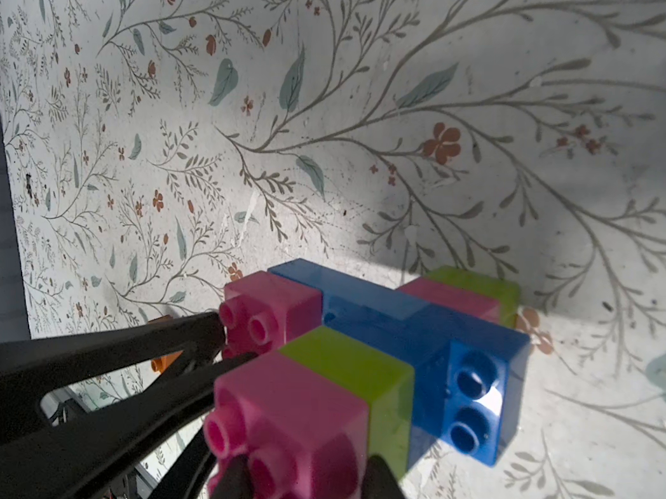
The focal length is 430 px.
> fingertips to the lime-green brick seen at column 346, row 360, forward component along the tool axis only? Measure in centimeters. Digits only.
2.2
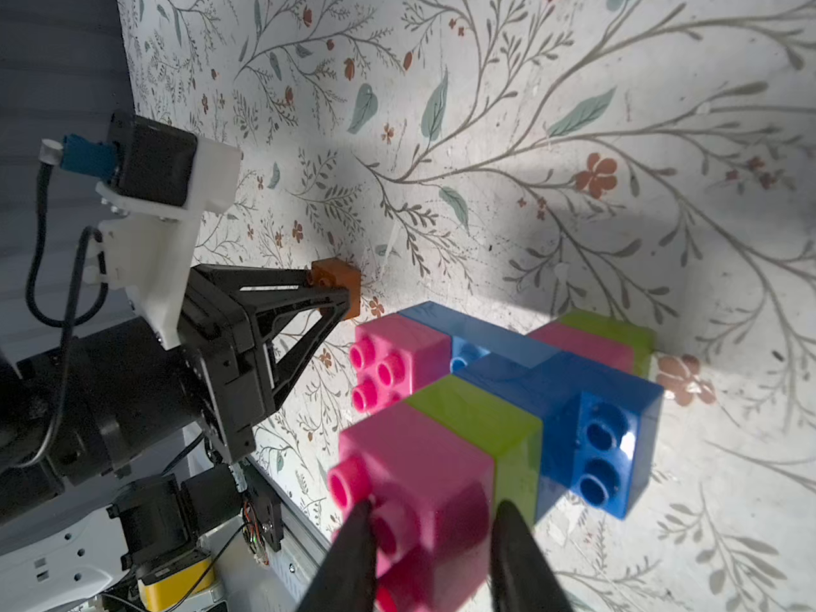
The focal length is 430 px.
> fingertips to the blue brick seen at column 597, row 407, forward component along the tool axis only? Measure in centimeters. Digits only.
2.7
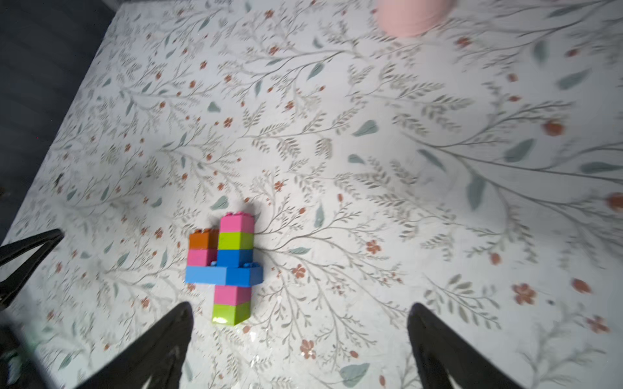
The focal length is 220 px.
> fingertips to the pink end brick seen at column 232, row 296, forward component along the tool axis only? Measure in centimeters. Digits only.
11.1
